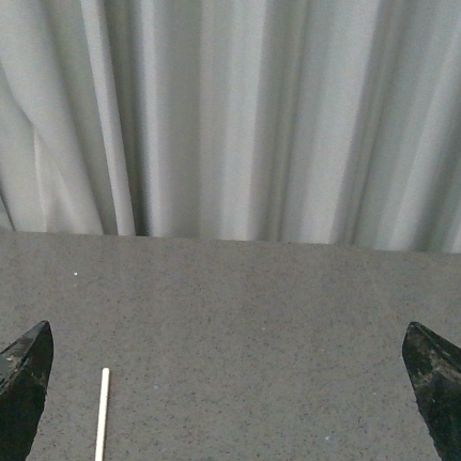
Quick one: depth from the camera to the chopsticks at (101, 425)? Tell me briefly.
The chopsticks at (101, 425) sit about 15.6 inches away.
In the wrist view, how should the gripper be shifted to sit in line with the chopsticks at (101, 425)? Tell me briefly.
Go 3.4 inches to the left and 11.0 inches down.
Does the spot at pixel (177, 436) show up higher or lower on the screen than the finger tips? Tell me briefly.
The spot at pixel (177, 436) is lower in the photo.
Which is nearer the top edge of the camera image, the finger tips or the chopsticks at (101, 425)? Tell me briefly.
The finger tips are nearer the top of the camera image than the chopsticks at (101, 425).
